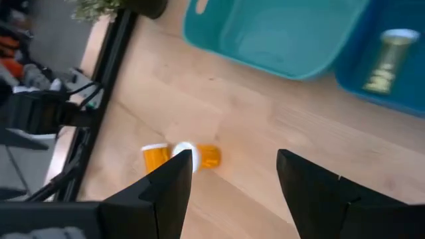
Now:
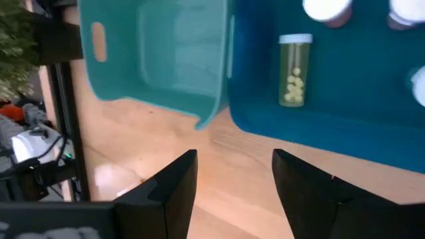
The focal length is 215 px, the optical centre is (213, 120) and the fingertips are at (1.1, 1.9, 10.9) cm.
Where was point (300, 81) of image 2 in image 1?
[390, 75]
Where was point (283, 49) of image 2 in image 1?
[385, 44]
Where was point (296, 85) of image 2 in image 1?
[384, 77]
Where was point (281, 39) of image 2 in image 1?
[387, 34]
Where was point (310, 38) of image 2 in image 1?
[416, 38]
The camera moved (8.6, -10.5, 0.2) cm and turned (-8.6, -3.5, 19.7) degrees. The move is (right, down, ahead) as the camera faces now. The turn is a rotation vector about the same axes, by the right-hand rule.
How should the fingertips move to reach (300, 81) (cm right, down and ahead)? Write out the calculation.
Same point in image 1: (390, 75)
Lens distortion: small
With the camera's turn undone = (390, 75) rotated by (8.6, 3.5, -19.7) degrees = (391, -31)
Shift in y = -31 - 81 = -112 px
Pixels from centre = -31 - 120 = -151 px
Depth = (focal length × move down - pixels from centre × move ahead) / shift = (215 × (-10.5) - (-151) × 0.2) / (-112) = (-2257.5 - (-30.2)) / (-112) = -2227.3 / (-112) = 19.9 cm
Right of the camera = (x - centre x) × depth / focal length = (300 - 213) × 19.9 / 215 = 8.1 cm
Down from the camera = (y - centre y) × depth / focal length = (81 - 120) × 19.9 / 215 = -3.6 cm
Offset = (right, down, depth) - fingertips = (8.1, -3.6, 19.9) - (1.1, 1.9, 10.9) = (7.0, -5.5, 9.0) cm
Would closing now pinch that exact spot? no
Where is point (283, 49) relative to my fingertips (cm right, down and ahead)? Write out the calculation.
Same point in image 1: (385, 44)
Lens distortion: small
With the camera's turn undone = (385, 44) rotated by (8.6, 3.5, -19.7) degrees = (377, -65)
Shift in y = -65 - 49 = -114 px
Pixels from centre = -65 - 120 = -185 px
Depth = (focal length × move down - pixels from centre × move ahead) / shift = (215 × (-10.5) - (-185) × 0.2) / (-114) = (-2257.5 - (-37)) / (-114) = -2220.5 / (-114) = 19.5 cm
Right of the camera ≈ 6.5 cm
Down from the camera ≈ -6.5 cm
Offset = (right, down, depth) - fingertips = (6.5, -6.5, 19.5) - (1.1, 1.9, 10.9) = (5.4, -8.4, 8.6) cm
Would closing now pinch that exact spot? no
